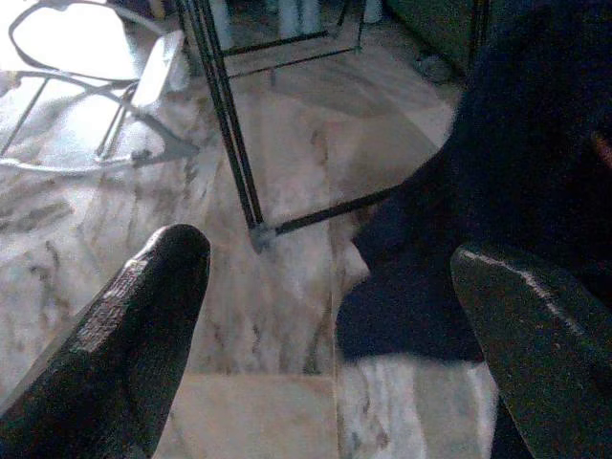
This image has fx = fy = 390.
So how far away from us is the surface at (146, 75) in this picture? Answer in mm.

960

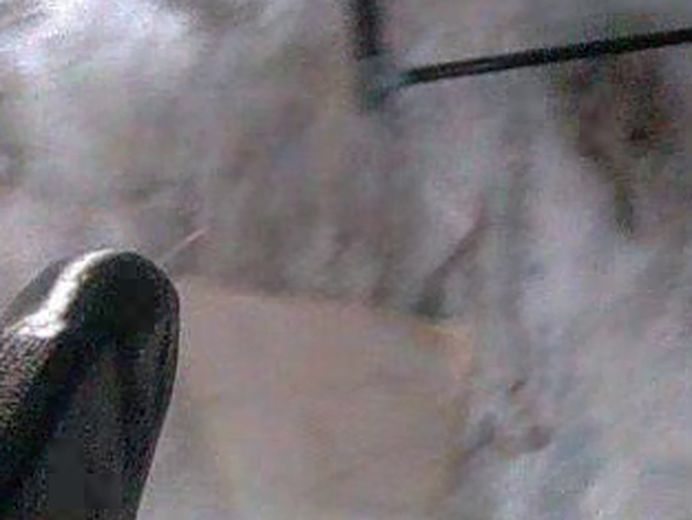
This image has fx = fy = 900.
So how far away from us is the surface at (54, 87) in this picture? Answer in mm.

1107

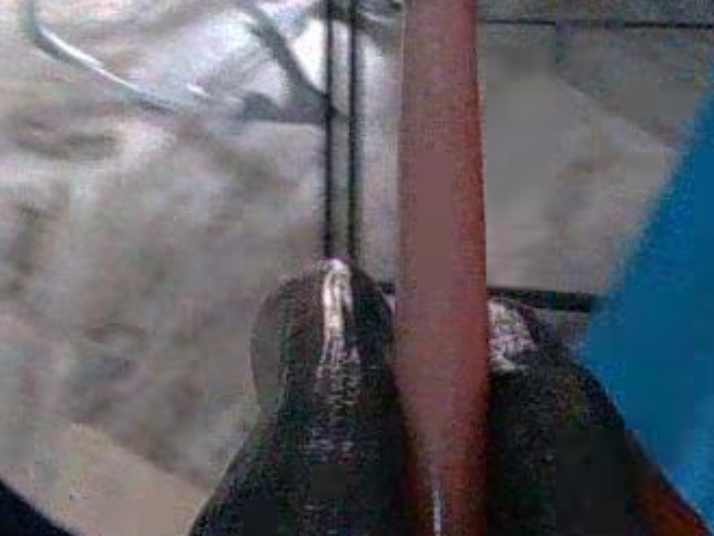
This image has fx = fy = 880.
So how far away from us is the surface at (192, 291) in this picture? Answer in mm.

1066

